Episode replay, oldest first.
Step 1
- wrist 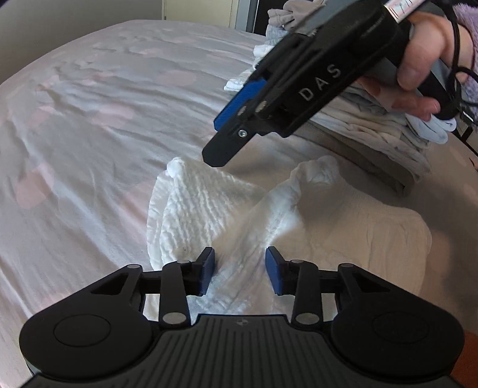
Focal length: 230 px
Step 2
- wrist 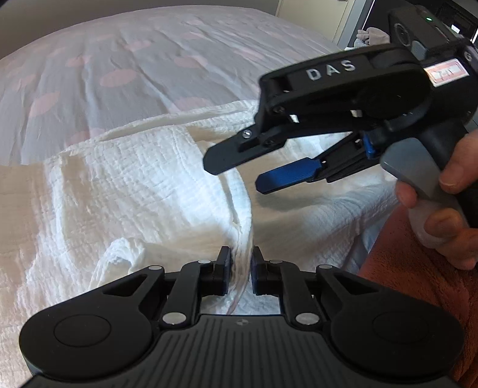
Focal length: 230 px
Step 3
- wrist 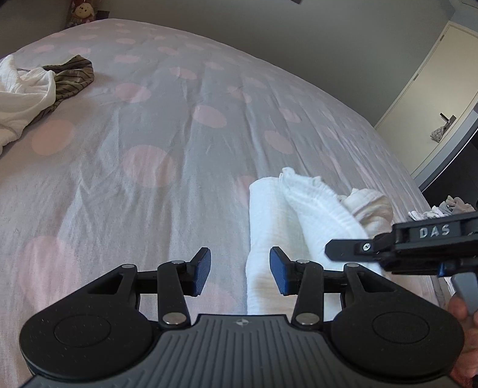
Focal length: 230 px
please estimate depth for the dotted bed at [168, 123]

0.328 m

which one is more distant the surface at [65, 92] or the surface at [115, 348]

the surface at [65, 92]

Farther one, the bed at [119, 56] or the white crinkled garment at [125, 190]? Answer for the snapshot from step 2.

the bed

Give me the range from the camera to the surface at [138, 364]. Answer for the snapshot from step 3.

0.039 m

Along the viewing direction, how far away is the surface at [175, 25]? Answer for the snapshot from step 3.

1.396 m

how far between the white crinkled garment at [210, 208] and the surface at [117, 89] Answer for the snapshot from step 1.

0.319 m

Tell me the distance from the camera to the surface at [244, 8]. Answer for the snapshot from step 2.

1.002 m

